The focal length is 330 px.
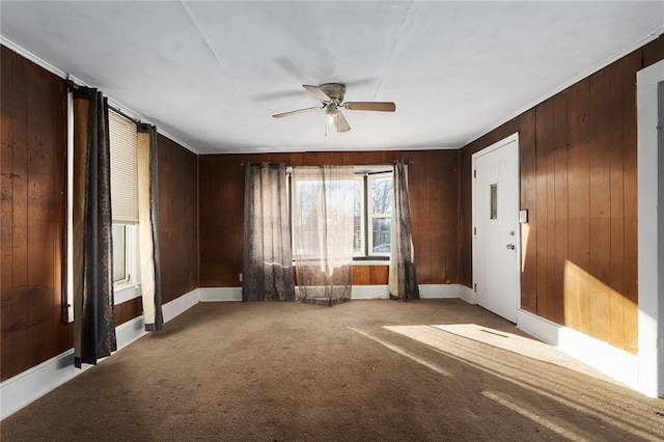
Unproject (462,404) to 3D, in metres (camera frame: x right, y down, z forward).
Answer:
(0.85, 1.20, 2.17)

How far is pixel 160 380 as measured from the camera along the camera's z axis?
2564mm

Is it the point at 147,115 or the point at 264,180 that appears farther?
the point at 264,180

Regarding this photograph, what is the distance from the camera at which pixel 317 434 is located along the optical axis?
1.88 meters

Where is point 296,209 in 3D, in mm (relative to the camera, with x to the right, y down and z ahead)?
(-566, -189, 5230)

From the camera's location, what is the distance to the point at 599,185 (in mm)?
2629

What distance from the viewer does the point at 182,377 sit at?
2.61 meters

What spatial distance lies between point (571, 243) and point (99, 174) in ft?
13.6

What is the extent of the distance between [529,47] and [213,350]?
362 cm

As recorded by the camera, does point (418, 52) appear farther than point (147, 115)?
No

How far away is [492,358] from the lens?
114 inches

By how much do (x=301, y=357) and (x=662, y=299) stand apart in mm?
2655

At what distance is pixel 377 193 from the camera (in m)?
5.53

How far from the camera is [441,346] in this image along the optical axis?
3197mm

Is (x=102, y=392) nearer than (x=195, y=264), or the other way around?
(x=102, y=392)

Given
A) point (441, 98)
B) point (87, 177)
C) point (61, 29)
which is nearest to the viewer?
point (61, 29)

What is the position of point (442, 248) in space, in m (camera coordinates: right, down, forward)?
(1.78, 0.44, 5.31)

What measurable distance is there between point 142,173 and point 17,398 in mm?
2186

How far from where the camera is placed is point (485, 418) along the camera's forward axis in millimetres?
2010

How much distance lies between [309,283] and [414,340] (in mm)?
2136

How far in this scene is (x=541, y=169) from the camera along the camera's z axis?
3.35 meters

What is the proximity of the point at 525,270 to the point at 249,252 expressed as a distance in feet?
12.3

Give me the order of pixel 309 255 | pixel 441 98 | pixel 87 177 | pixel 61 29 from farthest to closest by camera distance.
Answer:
pixel 309 255
pixel 441 98
pixel 87 177
pixel 61 29
